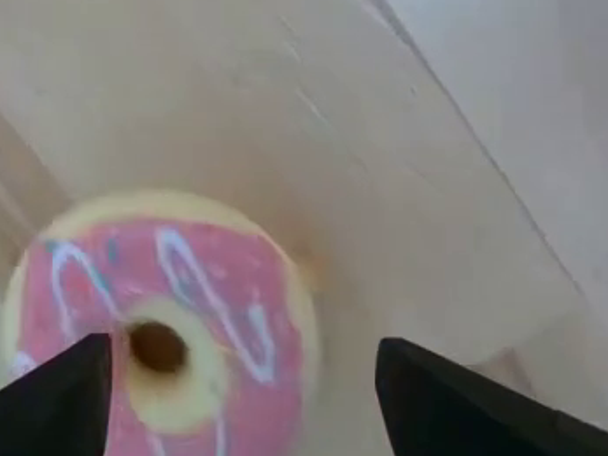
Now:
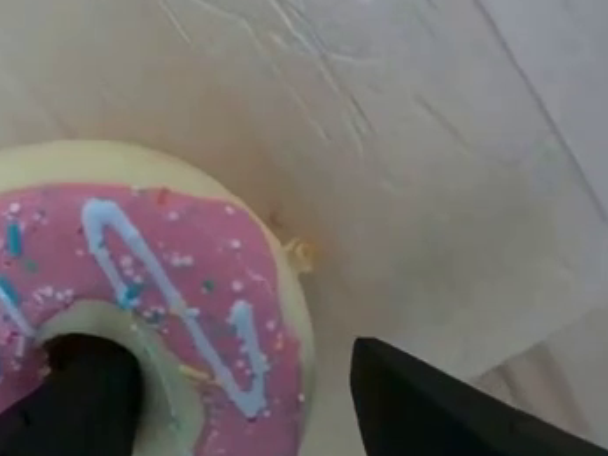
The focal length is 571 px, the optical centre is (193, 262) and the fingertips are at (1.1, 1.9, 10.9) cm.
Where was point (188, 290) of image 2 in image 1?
[223, 294]
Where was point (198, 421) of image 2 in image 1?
[226, 384]
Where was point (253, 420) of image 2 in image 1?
[264, 385]
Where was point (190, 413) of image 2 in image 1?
[220, 377]
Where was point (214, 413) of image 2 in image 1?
[237, 378]
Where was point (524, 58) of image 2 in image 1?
[480, 128]
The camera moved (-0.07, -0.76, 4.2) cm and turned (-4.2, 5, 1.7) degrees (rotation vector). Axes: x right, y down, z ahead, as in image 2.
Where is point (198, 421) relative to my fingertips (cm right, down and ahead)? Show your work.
Same point in image 1: (226, 384)
Lens distortion: small
Corrected for the turn = (226, 384) rotated by (4.2, -5, -1.7) degrees = (179, 340)
Parallax in y = 340 − 421 = -81 px
Pixels from centre = 340 − 262 = 78 px
Depth = (focal length × move down − pixels from centre × move ahead) / parallax = (571 × (-0.76) − 78 × 4.2) / (-81) = (-433.96 − 327.6) / (-81) = -761.56 / (-81) = 9.4 cm
Right of the camera = (x − centre x) × depth / focal length = (198 − 193) × 9.4 / 571 = 0.1 cm
Down from the camera = (y − centre y) × depth / focal length = (421 − 262) × 9.4 / 571 = 2.6 cm
From the fingertips = (right, down, depth) − fingertips = (0.1, 2.6, 9.4) − (1.1, 1.9, 10.9) = (-1.0, 0.7, -1.5) cm
Between the fingers? yes
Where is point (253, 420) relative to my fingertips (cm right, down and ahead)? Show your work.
Same point in image 1: (264, 385)
Lens distortion: small
Corrected for the turn = (264, 385) rotated by (4.2, -5, -1.7) degrees = (216, 340)
Parallax in y = 340 − 420 = -80 px
Pixels from centre = 340 − 262 = 78 px
Depth = (focal length × move down − pixels from centre × move ahead) / parallax = (571 × (-0.76) − 78 × 4.2) / (-80) = (-433.96 − 327.6) / (-80) = -761.56 / (-80) = 9.5 cm
Right of the camera = (x − centre x) × depth / focal length = (253 − 193) × 9.5 / 571 = 1.0 cm
Down from the camera = (y − centre y) × depth / focal length = (420 − 262) × 9.5 / 571 = 2.6 cm
From the fingertips = (right, down, depth) − fingertips = (1.0, 2.6, 9.5) − (1.1, 1.9, 10.9) = (-0.1, 0.7, -1.4) cm
Between the fingers? yes
